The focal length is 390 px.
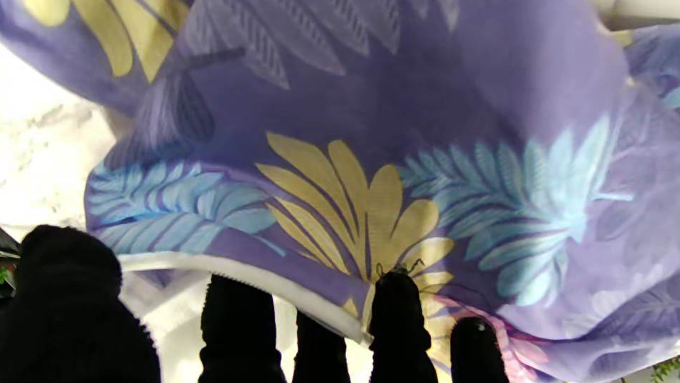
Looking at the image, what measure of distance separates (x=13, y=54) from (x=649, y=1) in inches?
8.32

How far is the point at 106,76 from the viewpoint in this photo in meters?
0.144

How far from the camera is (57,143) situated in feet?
0.553

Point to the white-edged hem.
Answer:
(291, 295)

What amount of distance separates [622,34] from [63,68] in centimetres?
18.8

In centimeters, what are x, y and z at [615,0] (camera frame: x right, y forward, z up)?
(9.0, 13.1, 6.2)

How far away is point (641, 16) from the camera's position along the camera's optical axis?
130 mm

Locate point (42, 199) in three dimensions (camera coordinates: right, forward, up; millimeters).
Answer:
(-151, 196, -4)

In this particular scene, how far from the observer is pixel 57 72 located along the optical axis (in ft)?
0.459

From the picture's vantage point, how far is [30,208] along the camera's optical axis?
0.662ft

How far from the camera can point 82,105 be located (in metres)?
0.154

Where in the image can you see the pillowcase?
[433,129]

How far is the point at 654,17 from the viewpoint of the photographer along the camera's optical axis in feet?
0.425

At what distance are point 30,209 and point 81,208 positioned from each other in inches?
1.03

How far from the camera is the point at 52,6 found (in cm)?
12.4
